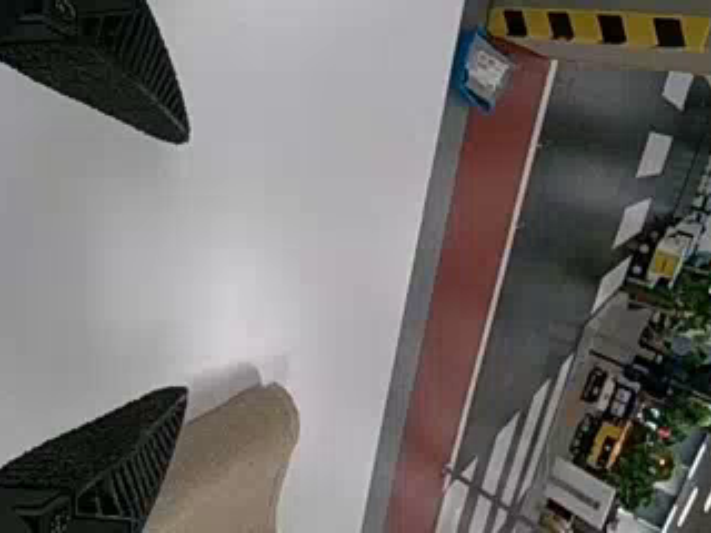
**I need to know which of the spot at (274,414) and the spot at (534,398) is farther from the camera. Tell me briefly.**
The spot at (534,398) lies farther out.

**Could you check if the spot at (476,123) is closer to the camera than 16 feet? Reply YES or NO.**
YES

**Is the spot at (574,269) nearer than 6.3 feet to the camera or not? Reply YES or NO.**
NO

